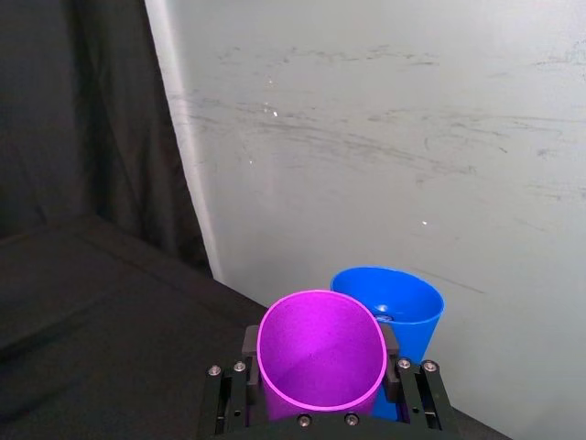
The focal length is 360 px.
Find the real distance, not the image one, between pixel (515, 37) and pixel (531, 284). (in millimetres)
About 322 millimetres, straight-line.
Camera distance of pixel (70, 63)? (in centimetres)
Somewhere near 69.1 centimetres.
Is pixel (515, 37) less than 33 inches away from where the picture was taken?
yes
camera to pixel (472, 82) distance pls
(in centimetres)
The camera is 45.6 centimetres from pixel (472, 82).
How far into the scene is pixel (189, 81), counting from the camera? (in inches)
The camera is 33.4 inches from pixel (189, 81).
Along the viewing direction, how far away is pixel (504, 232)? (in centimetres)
About 49.7 centimetres.
